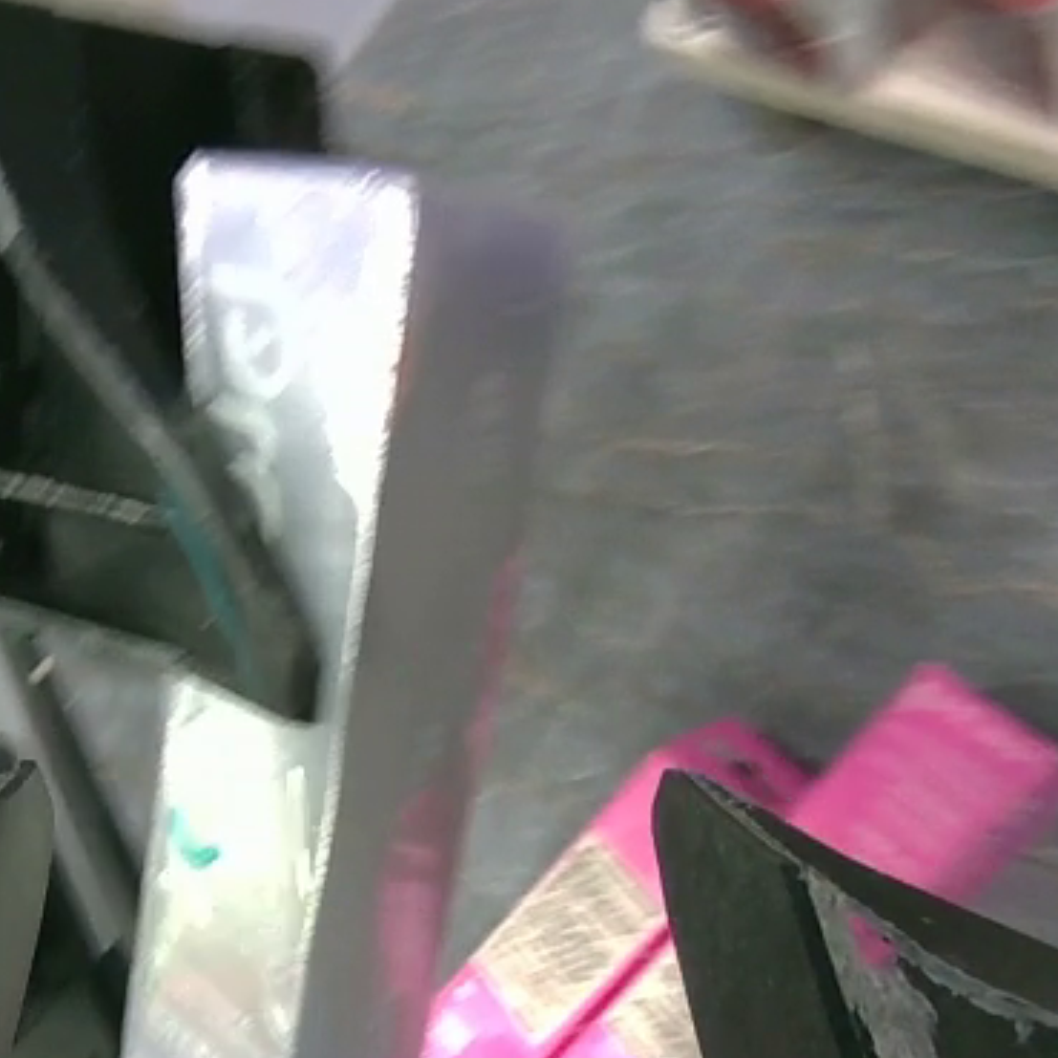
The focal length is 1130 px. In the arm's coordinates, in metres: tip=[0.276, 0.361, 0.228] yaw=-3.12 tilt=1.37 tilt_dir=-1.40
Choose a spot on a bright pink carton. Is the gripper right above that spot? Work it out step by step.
Bright pink carton: pixel (586, 927)
Where the gripper would land: (826, 990)
Gap right in the picture ≈ -0.054 m
Gap up in the picture ≈ 0.019 m
Picture right, in the arm's axes = (cos(yaw), sin(yaw)) = (cos(-3.12), sin(-3.12)) = (-1.000, -0.022)
Picture up, in the arm's axes = (-sin(yaw), cos(yaw)) = (0.022, -1.000)
Move = gap right × picture right + gap up × picture up = -0.054 × (-1.000, -0.022) + 0.019 × (0.022, -1.000) = (0.054, -0.018) m
Goal = tip + move = (0.276, 0.361) + (0.054, -0.018) = (0.330, 0.343) m
Length of the move = √(0.054² + (-0.018)²) = 0.057 m
Lined up (within 0.02 m)? 0.057 ≥ 0.02, so no
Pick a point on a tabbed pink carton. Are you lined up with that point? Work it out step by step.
Tabbed pink carton: pixel (941, 787)
Where the gripper would land: (826, 990)
Gap right in the picture ≈ 0.045 m
Gap up in the picture ≈ 0.039 m
Picture right, in the arm's axes = (cos(yaw), sin(yaw)) = (cos(-3.12), sin(-3.12)) = (-1.000, -0.022)
Picture up, in the arm's axes = (-sin(yaw), cos(yaw)) = (0.022, -1.000)
Move = gap right × picture right + gap up × picture up = 0.045 × (-1.000, -0.022) + 0.039 × (0.022, -1.000) = (-0.044, -0.040) m
Goal = tip + move = (0.276, 0.361) + (-0.044, -0.040) = (0.232, 0.321) m
Length of the move = √((-0.044)² + (-0.040)²) = 0.059 m
Lined up (within 0.02 m)? 0.059 ≥ 0.02, so no
